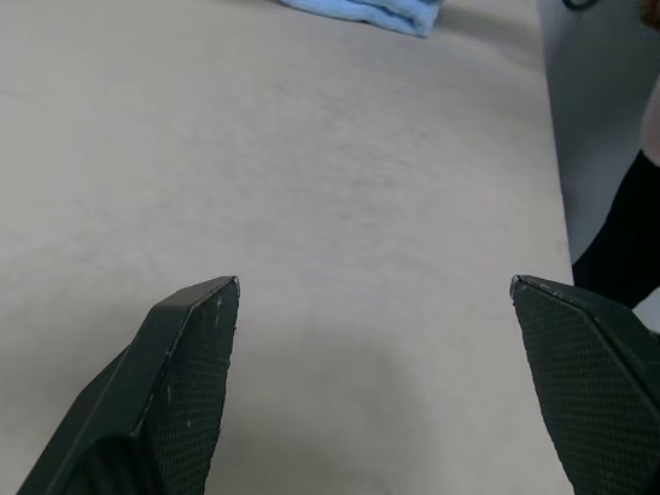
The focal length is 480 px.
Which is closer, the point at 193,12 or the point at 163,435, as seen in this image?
the point at 163,435

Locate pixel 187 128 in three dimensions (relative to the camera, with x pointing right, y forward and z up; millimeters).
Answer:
(-74, 249, 62)

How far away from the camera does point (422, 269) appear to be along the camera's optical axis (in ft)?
0.653

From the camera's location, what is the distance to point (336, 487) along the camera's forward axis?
12.8 centimetres

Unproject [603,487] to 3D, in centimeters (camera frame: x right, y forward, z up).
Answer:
(4.1, 6.9, -3.6)

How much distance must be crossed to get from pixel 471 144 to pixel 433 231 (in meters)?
0.087

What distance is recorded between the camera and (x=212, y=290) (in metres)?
0.090

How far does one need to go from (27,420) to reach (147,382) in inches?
3.89

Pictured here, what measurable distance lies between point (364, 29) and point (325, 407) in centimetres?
33.1

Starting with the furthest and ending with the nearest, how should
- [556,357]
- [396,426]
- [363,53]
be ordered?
[363,53] > [396,426] > [556,357]

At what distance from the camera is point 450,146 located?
27.2cm

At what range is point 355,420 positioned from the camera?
144mm

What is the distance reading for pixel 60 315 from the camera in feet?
0.527

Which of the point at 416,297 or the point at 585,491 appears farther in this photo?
the point at 416,297

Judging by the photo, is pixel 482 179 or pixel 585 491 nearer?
pixel 585 491

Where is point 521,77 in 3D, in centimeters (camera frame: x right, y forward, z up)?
(14.6, 36.0, 12.9)

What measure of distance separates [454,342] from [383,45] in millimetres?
271

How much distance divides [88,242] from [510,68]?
330 mm

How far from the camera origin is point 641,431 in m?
0.061

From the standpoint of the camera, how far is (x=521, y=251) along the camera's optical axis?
219 millimetres

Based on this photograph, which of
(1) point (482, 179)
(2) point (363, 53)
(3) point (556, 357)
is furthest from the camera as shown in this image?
(2) point (363, 53)

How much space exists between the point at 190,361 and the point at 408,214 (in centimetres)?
16.4

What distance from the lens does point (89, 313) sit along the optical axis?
6.39 inches
